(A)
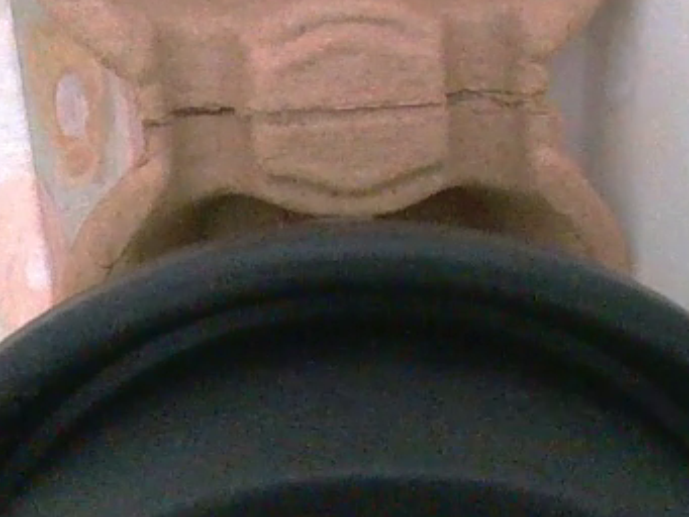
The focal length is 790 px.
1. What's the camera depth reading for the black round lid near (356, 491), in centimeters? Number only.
5
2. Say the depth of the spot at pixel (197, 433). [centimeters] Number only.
6
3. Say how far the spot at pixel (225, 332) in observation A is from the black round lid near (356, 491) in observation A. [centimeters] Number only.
2
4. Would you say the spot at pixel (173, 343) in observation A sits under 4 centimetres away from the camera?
No.
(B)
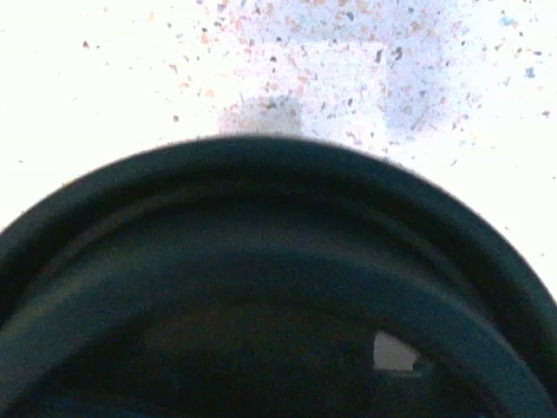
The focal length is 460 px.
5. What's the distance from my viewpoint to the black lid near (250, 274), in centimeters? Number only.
5
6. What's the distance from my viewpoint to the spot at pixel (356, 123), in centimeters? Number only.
16
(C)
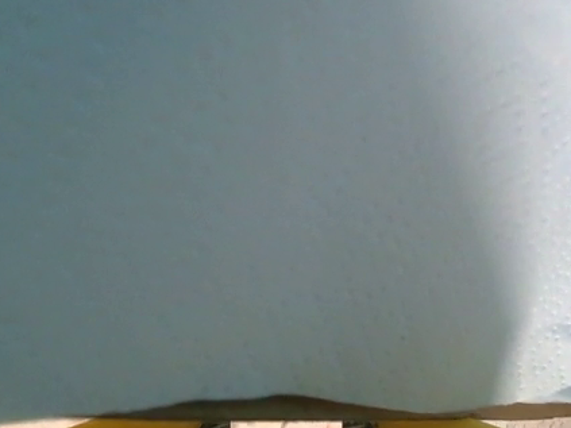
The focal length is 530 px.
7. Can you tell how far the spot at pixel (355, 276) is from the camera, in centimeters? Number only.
7
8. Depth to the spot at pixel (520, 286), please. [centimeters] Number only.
7
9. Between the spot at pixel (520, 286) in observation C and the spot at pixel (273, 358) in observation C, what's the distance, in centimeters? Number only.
3
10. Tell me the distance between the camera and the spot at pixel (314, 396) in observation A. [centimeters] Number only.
6
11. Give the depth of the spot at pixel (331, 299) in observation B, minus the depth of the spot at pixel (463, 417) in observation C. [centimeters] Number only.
-2
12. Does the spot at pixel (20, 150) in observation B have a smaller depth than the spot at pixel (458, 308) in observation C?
No.
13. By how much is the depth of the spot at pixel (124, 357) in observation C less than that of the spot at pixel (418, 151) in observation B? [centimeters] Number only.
10
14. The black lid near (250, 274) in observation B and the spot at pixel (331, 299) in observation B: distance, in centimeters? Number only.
1
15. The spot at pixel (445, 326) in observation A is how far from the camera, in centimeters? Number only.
6
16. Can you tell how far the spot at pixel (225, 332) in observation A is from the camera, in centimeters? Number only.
6
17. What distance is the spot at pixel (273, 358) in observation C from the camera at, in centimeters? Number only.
7
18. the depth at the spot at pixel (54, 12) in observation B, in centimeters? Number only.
15
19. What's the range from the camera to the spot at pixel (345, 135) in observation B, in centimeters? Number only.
16
